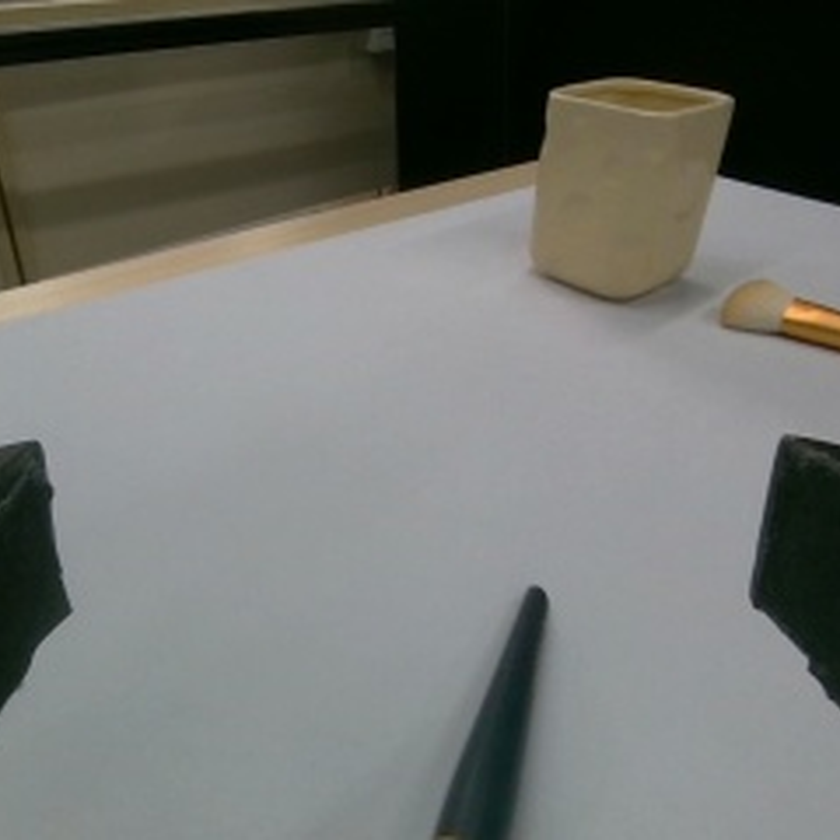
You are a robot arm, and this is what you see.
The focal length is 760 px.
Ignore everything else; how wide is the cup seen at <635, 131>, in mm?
94 mm
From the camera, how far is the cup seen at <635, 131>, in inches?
15.5 in
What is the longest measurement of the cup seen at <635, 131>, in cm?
13.4 cm
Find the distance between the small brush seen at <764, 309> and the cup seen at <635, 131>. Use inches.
4.7 in
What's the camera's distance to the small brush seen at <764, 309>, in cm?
40.9 cm
